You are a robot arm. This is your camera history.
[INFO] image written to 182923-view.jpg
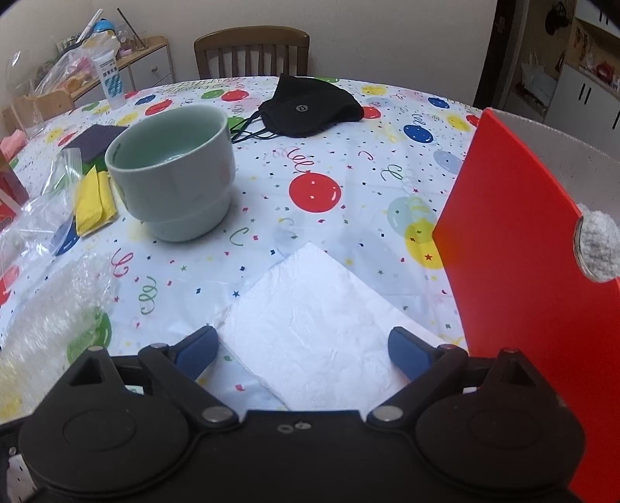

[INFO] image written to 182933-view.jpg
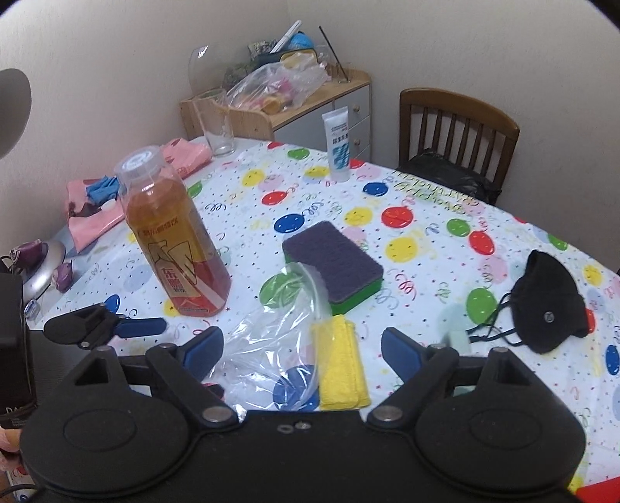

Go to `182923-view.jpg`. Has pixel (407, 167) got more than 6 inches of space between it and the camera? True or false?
True.

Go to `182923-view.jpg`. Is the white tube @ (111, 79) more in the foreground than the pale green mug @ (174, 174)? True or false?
False.

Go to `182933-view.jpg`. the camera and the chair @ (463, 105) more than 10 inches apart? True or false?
True.

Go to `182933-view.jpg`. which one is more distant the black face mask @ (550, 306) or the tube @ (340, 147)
The tube.

